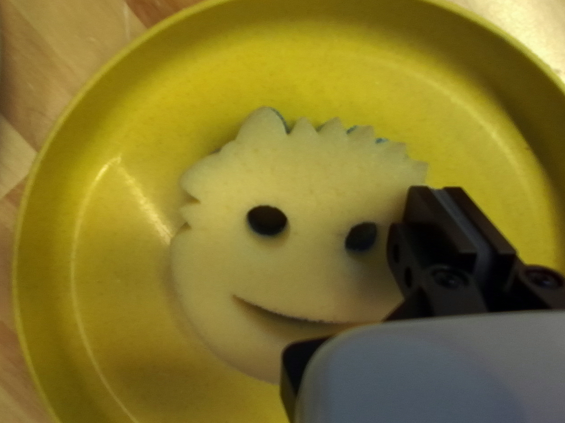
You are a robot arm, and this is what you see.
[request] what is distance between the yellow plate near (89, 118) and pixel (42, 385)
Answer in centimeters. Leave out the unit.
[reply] 11.5
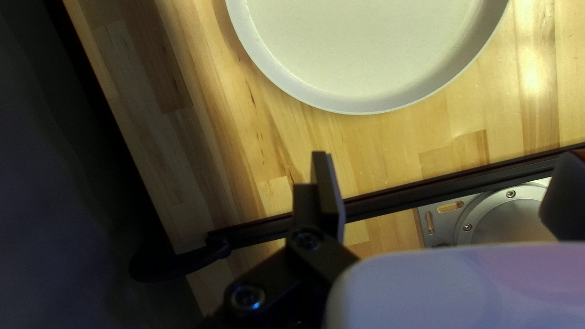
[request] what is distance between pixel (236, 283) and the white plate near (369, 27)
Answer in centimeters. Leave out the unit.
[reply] 32.3
